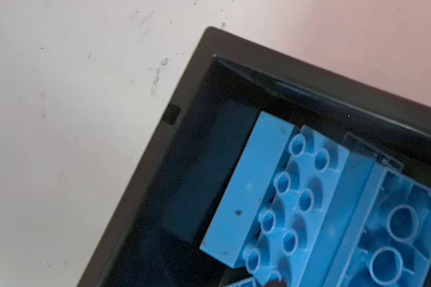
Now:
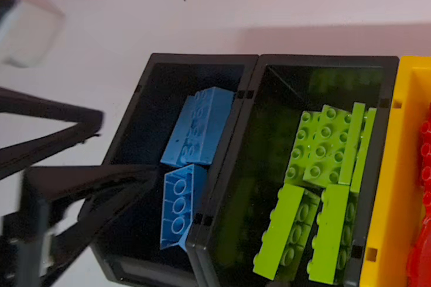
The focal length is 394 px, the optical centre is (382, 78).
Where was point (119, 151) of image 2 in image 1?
[154, 213]
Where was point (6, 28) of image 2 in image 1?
out of view
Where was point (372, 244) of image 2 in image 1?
out of view
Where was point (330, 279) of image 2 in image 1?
out of view
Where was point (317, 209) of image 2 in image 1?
out of view
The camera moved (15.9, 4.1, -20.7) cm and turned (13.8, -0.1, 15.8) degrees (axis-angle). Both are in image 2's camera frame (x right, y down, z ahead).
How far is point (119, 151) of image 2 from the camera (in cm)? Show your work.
Same point in image 1: (154, 213)
Lens distortion: small, but non-square pixels can throw off triangulation
Depth ≈ 33.3 cm
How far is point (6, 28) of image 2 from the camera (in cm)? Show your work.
Same point in image 1: out of view, so can't triangulate
Depth ≈ 16.5 cm
